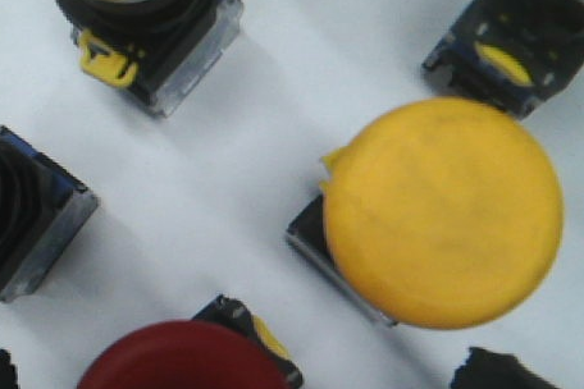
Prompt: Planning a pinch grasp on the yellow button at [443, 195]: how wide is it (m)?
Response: 0.04 metres.

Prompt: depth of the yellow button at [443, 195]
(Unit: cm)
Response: 10 centimetres.

